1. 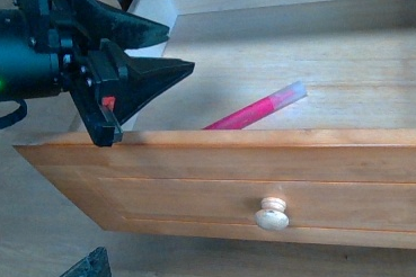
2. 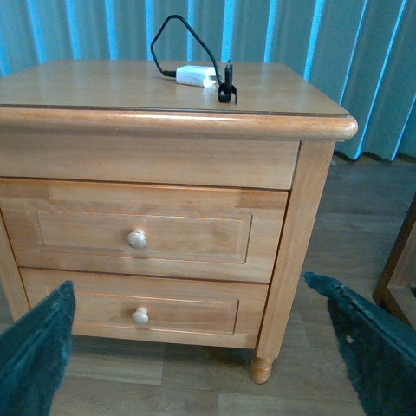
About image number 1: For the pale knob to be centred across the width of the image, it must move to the left.
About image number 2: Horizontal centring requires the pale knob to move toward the right.
